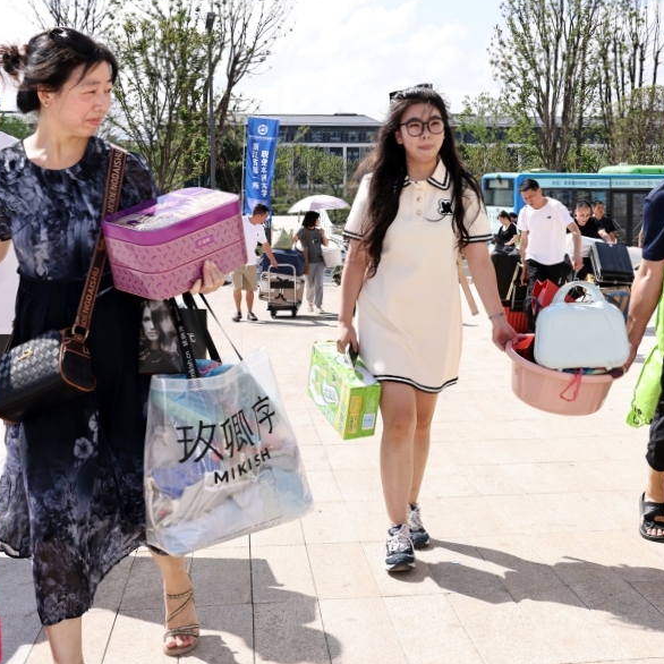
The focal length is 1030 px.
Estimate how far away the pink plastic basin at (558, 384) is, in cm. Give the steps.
Edge pixels: (507, 355), (614, 380)
Real size ≈ 38.1 cm
Size in pixels = sqrt((614 - 507)^2 + (380 - 355)^2) = 110 px
Depth = focal length * real size / size in pixels = 1030 * 38.1 / 110 = 356.8 cm
